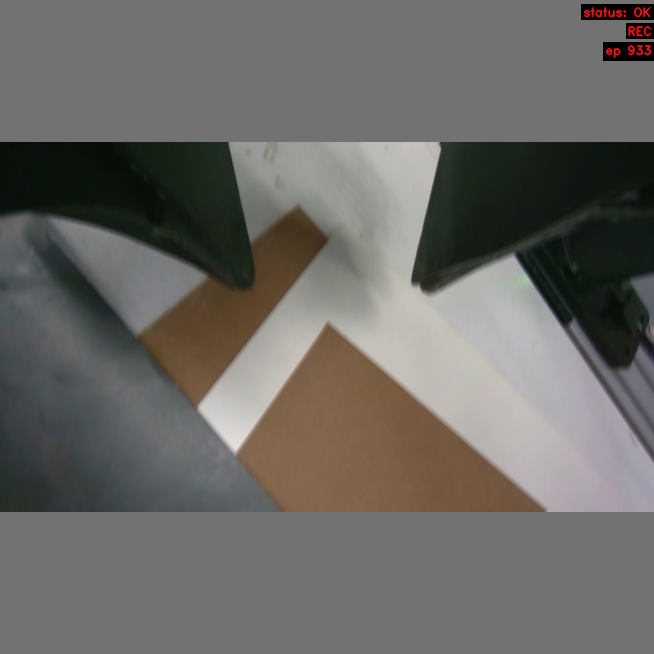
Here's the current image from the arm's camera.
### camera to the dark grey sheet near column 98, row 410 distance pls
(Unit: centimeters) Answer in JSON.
{"estimate_cm": 12.2}

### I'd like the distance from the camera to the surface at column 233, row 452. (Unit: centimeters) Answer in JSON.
{"estimate_cm": 14.1}

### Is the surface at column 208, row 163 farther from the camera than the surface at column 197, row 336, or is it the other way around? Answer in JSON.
{"estimate": "surface at column 197, row 336"}

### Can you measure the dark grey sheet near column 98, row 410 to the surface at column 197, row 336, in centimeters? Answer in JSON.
{"estimate_cm": 4.4}

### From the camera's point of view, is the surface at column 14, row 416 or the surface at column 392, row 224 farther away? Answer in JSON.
{"estimate": "surface at column 392, row 224"}

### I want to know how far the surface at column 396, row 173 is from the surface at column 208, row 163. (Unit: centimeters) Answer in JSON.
{"estimate_cm": 13.8}

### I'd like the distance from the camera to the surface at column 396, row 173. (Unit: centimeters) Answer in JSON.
{"estimate_cm": 20.2}

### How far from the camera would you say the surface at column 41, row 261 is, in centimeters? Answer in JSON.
{"estimate_cm": 12.1}

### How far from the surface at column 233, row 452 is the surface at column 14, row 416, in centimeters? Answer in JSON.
{"estimate_cm": 7.6}

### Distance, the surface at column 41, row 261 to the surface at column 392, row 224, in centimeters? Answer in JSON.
{"estimate_cm": 16.4}

